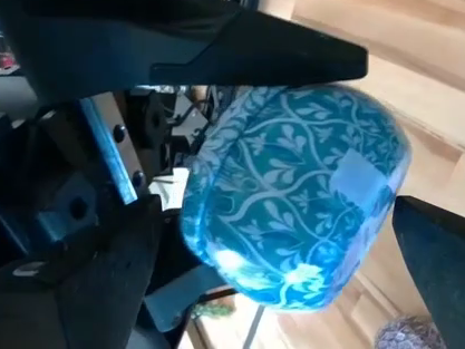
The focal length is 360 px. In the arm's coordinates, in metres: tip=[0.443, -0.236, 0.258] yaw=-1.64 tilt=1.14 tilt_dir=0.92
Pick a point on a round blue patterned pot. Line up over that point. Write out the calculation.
Round blue patterned pot: at (286, 204)
Spot straight below the gripper: right of the image
Offset right in the image ≈ 0.023 m, ignoring height (the point only appears left of the landing spot because of the viewpoint)
Offset up in the image ≈ 0.002 m
Image right, in the arm's axes = (cos(yaw), sin(yaw)) = (cos(-1.64), sin(-1.64)) = (-0.069, -0.998)
Image up, in the arm's axes = (-sin(yaw), cos(yaw)) = (0.998, -0.069)
Move = offset right × image right + offset up × image up = 0.023 × (-0.069, -0.998) + 0.002 × (0.998, -0.069) = (0.000, -0.023) m
New position = tip + move = (0.443, -0.236) + (0.000, -0.023) = (0.443, -0.259) m
Distance to move = √(0.000² + (-0.023)²) = 0.023 m
Lined up to begin with (within 0.02 m)? 0.023 ≥ 0.02, so no
